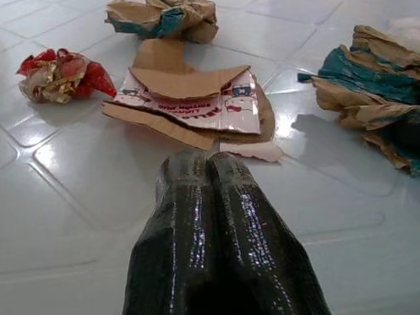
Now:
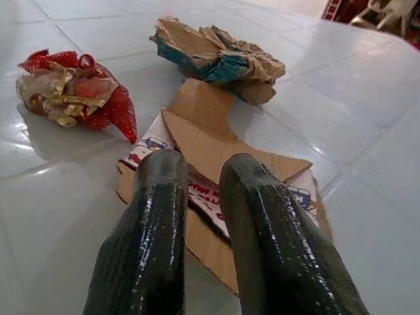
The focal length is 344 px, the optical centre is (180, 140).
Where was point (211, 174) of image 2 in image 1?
[175, 94]
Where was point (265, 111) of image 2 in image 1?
[215, 44]
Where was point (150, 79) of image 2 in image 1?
[118, 54]
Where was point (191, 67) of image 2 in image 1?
[144, 31]
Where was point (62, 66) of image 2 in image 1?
[46, 61]
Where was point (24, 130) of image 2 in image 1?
[37, 115]
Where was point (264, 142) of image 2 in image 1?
[217, 65]
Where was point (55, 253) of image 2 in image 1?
[82, 171]
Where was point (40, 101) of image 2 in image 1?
[40, 92]
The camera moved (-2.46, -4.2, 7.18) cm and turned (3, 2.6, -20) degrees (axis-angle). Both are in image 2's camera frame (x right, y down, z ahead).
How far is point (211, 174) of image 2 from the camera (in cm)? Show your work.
In image 1: (175, 94)
Lens distortion: small
With the camera's turn undone = (175, 94) rotated by (-3, -2.6, 20) degrees = (173, 110)
Disparity in y = 110 - 174 = -64 px
Pixels from centre = 110 - 140 = -30 px
Depth = (focal length * move down - pixels from centre * move ahead) / disparity = (344 * (-4.2) - (-30) * 7.18) / (-64) = (-1444.8 - (-215.4)) / (-64) = -1229.4 / (-64) = 19.2 cm
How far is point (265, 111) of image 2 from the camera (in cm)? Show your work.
In image 1: (215, 44)
Lens distortion: small
With the camera's turn undone = (215, 44) rotated by (-3, -2.6, 20) degrees = (226, 78)
Disparity in x = 226 - 265 = -39 px
Pixels from centre = 226 - 180 = 46 px
Depth = (focal length * move right - pixels from centre * move ahead) / disparity = (344 * (-2.46) - 46 * 7.18) / (-39) = (-846.24 - 330.28) / (-39) = -1176.52 / (-39) = 30.2 cm
